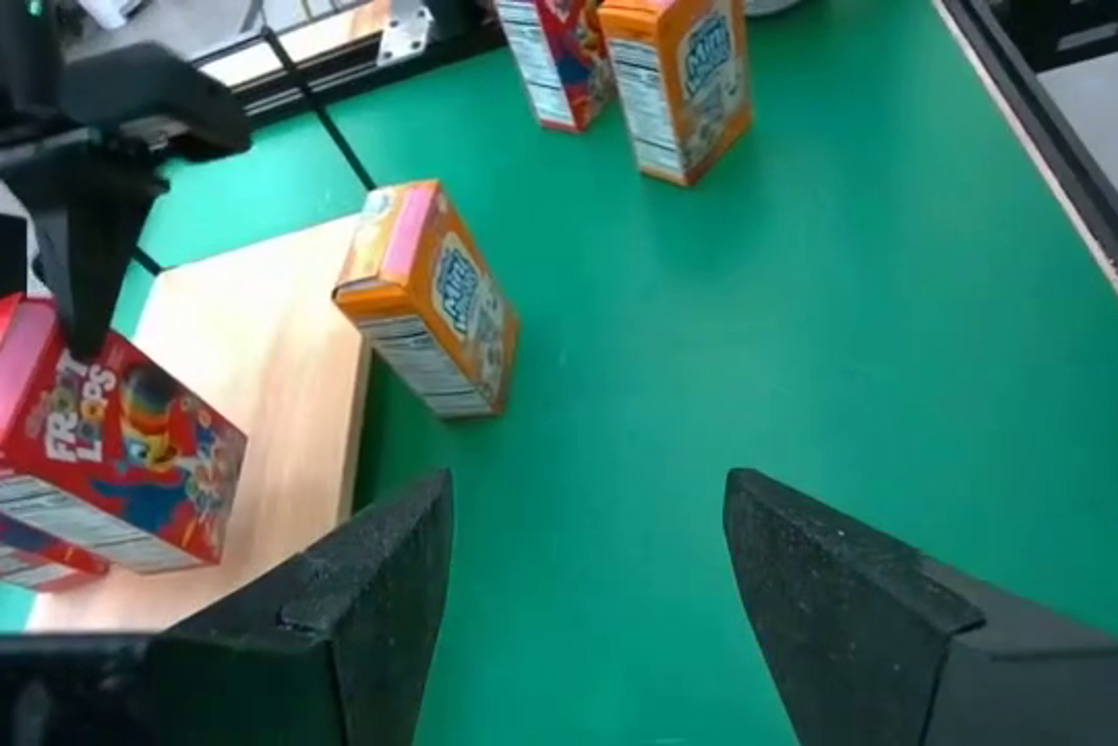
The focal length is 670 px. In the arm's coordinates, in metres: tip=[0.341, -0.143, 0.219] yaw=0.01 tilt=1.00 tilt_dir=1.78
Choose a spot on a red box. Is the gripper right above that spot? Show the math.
Red box: at (79, 444)
Where the gripper would land: (706, 719)
Offset right in the image: about -0.215 m
Offset up in the image: about 0.082 m
Image right, in the arm's axes = (cos(yaw), sin(yaw)) = (cos(0.01), sin(0.01)) = (1.000, 0.010)
Image up, in the arm's axes = (-sin(yaw), cos(yaw)) = (-0.010, 1.000)
Move = offset right * image right + offset up * image up = -0.215 * (1.000, 0.010) + 0.082 * (-0.010, 1.000) = (-0.216, 0.080) m
Goal = tip + move = (0.341, -0.143) + (-0.216, 0.080) = (0.125, -0.063) m
Length of the move = sqrt((-0.216)^2 + 0.080^2) = 0.230 m
Lined up (within 0.02 m)? 0.230 >= 0.02, so no
